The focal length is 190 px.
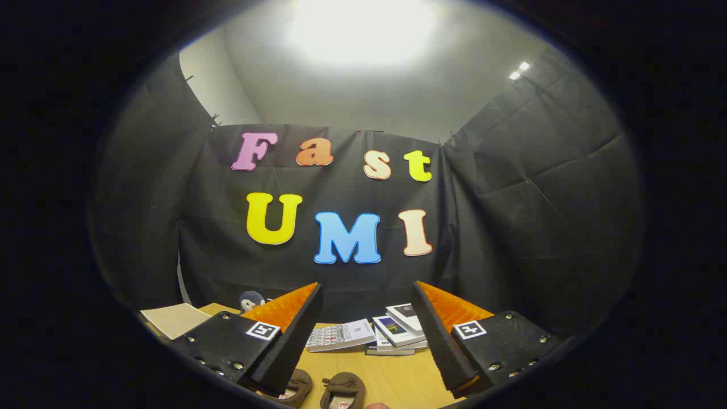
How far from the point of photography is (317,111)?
2.193 metres

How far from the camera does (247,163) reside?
3.238 feet

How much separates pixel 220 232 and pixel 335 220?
27.69 inches

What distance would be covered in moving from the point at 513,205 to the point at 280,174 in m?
1.253

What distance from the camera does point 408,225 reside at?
1.070 metres

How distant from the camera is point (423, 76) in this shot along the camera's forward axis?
1.542 m

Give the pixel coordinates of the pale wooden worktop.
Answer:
[397,380]

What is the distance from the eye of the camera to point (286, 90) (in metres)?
1.796

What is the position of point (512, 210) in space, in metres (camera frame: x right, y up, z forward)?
(0.636, 0.006, 0.646)

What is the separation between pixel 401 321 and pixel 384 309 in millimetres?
378

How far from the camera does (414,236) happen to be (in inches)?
41.45

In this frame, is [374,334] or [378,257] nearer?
[374,334]

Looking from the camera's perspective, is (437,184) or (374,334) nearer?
(374,334)

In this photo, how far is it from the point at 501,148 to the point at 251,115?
117.14 inches

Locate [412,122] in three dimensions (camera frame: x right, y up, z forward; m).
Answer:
(0.611, 1.414, 2.274)

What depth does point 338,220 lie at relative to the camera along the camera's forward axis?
3.323 feet

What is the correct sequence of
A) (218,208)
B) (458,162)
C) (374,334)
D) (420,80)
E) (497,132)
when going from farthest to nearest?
(420,80)
(458,162)
(218,208)
(497,132)
(374,334)

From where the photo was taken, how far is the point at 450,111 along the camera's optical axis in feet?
6.497
